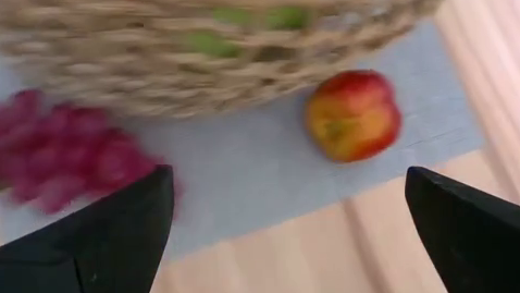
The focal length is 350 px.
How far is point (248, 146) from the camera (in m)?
0.260
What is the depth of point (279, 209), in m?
0.252
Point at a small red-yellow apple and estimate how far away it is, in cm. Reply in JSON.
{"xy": [353, 114], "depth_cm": 22.6}
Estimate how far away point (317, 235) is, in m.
0.251
